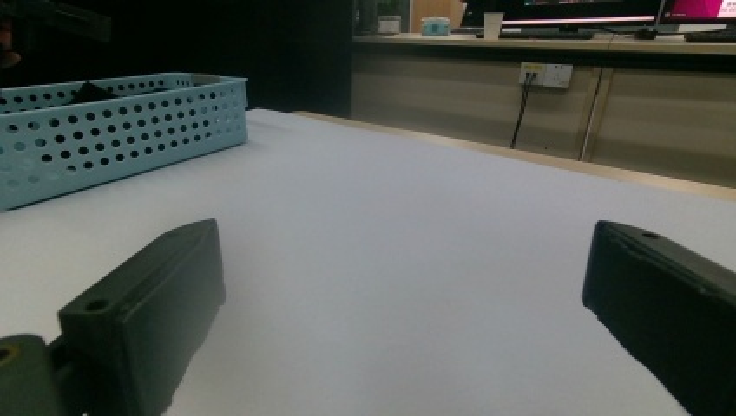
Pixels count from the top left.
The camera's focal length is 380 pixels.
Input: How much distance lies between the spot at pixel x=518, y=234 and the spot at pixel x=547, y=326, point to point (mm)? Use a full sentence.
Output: The distance separating the spot at pixel x=518, y=234 and the spot at pixel x=547, y=326 is roughly 100 millimeters.
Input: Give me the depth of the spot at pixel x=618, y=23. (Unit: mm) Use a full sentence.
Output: The spot at pixel x=618, y=23 is at a depth of 1466 millimeters.
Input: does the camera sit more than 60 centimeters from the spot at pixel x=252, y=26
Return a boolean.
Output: True
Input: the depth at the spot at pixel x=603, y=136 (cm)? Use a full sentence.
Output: The spot at pixel x=603, y=136 lies at roughly 132.5 centimeters from the camera.
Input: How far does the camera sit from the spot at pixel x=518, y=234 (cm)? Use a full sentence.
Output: The distance from the camera to the spot at pixel x=518, y=234 is 29.7 centimeters.
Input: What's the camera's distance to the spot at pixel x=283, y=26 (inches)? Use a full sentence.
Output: The spot at pixel x=283, y=26 appears at a camera distance of 44.9 inches.
